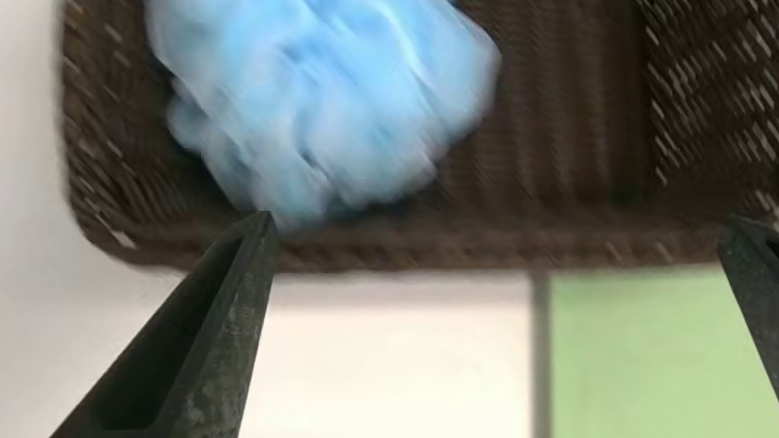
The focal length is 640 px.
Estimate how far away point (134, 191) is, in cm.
25.1
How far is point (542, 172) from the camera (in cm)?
34.3
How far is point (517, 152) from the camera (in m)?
0.343
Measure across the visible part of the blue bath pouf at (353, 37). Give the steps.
Physical size ≈ 12.6 cm
Endpoints: (173, 98), (455, 4)
Size in the image = sqrt((455 - 173)^2 + (98 - 4)^2) = 297 px
